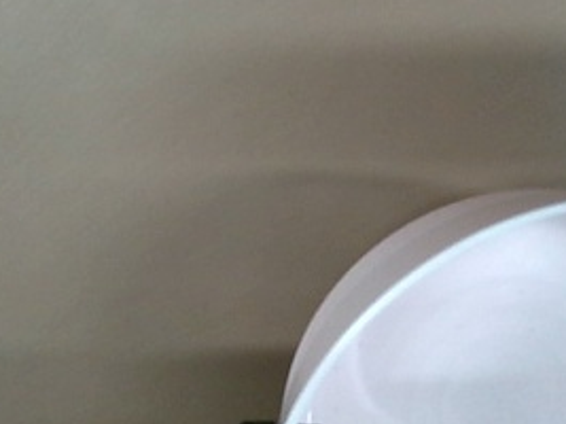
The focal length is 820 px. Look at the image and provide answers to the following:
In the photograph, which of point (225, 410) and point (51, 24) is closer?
point (51, 24)

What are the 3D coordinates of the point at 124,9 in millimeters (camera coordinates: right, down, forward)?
(-37, -47, 194)

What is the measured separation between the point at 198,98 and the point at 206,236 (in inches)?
1.34

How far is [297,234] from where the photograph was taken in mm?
205

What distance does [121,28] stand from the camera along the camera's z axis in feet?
0.639

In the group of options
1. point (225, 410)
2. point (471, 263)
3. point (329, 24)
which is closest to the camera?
point (471, 263)

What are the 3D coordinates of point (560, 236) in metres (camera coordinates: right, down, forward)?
(0.059, 0.005, 0.171)

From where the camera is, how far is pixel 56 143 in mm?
201

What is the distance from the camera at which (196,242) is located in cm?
20.6

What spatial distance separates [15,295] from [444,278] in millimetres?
107

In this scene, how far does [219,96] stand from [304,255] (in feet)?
0.146

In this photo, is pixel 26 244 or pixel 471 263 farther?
pixel 26 244

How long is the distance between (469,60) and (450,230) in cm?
5.7

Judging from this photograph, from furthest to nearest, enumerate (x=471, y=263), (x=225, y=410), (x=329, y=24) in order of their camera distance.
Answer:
1. (x=225, y=410)
2. (x=329, y=24)
3. (x=471, y=263)

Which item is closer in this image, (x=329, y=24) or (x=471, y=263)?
(x=471, y=263)

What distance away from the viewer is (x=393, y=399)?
181 mm

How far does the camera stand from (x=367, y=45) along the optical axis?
0.195 metres

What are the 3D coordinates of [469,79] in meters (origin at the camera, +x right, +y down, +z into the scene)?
(0.045, -0.032, 0.196)

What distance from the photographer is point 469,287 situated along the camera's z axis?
0.574 ft

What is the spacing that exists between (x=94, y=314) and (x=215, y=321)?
0.099ft

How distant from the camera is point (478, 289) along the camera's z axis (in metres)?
0.175

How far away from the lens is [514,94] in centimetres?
19.7
